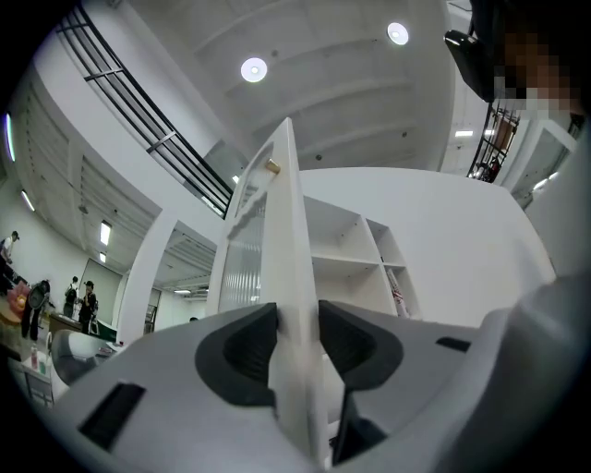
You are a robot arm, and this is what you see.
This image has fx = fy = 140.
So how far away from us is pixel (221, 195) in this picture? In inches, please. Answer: The depth is 99.7 inches.
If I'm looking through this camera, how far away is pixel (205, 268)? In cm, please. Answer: Looks like 235.7 centimetres.
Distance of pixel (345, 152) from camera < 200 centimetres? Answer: nope
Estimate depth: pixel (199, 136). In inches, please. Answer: Depth: 81.7 inches.
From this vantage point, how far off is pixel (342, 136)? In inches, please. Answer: That's 145.2 inches.
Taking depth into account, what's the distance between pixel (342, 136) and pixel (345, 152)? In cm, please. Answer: approx 57.0 centimetres
